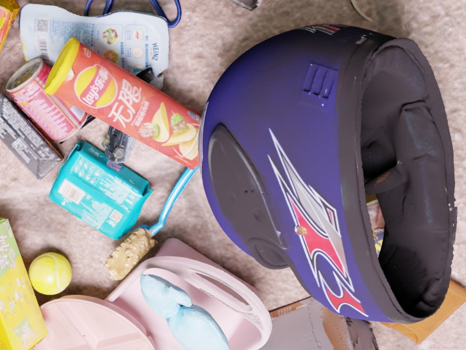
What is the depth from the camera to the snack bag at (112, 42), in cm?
67.6
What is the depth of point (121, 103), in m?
0.613
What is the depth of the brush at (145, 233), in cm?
74.3
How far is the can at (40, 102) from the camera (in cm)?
69.1
